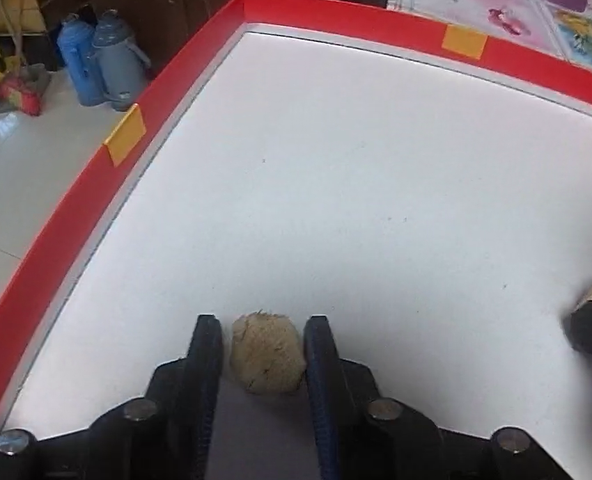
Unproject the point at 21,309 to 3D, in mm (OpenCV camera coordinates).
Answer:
(-86, 23, 115)

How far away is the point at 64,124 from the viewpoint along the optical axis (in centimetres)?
145.4

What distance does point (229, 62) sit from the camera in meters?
0.223

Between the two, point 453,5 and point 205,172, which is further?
point 453,5

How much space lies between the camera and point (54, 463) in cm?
6.3

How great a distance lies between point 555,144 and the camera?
19.9 centimetres

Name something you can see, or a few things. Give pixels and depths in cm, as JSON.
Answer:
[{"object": "red-rimmed white tray", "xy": [44, 248], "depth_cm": 12.3}, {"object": "round tan fruit", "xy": [267, 353], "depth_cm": 11.6}]

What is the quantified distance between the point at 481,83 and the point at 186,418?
0.770ft

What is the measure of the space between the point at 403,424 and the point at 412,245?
0.302 ft

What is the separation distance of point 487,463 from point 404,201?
4.63 inches

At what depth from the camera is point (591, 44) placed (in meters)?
0.298

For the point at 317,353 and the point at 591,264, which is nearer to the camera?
the point at 317,353

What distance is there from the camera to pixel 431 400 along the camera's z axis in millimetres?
124

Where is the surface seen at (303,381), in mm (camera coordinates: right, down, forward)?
(3, 43, 126)

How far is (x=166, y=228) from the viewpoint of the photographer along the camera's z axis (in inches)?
6.19

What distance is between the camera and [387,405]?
80 millimetres

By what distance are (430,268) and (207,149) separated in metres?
0.106

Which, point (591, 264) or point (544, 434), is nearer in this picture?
point (544, 434)
